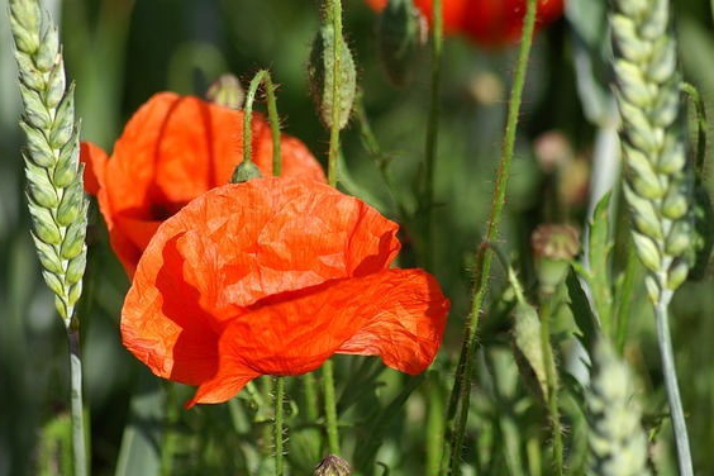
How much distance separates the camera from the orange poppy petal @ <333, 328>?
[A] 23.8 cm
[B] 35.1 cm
[B]
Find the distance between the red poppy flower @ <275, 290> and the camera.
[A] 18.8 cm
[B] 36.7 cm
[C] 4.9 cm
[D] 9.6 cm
[B]
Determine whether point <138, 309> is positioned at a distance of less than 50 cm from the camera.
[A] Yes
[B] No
[A]
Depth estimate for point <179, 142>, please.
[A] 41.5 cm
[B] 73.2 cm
[A]
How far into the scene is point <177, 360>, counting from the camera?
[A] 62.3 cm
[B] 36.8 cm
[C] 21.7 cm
[B]
